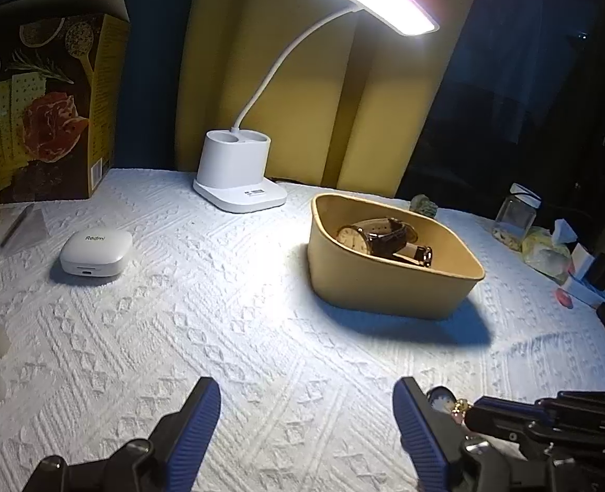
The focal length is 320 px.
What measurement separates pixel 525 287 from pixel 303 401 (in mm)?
404

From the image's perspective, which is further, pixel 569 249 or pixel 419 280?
pixel 569 249

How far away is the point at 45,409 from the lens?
0.117m

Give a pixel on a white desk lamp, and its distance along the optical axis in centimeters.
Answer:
[238,177], 38.7 centimeters

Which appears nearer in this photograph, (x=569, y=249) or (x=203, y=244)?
(x=203, y=244)

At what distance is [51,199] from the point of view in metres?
0.292

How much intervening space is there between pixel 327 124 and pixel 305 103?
50mm

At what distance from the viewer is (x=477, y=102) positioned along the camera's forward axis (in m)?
0.808

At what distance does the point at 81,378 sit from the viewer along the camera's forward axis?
143 mm

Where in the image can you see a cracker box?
(21, 104)

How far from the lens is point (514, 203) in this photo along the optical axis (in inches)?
19.78

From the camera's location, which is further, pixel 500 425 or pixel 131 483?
pixel 500 425

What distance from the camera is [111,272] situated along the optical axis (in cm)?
21.2

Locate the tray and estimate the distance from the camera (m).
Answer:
(393,293), 0.250 m

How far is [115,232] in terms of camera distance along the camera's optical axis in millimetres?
234

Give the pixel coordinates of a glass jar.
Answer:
(516, 217)

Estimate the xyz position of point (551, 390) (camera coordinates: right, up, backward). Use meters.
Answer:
(0.253, -0.132, -0.226)

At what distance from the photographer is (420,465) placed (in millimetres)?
73

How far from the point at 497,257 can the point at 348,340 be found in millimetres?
373

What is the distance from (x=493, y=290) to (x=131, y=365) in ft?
1.325

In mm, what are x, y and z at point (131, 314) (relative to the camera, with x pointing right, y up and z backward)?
(-119, -43, -196)
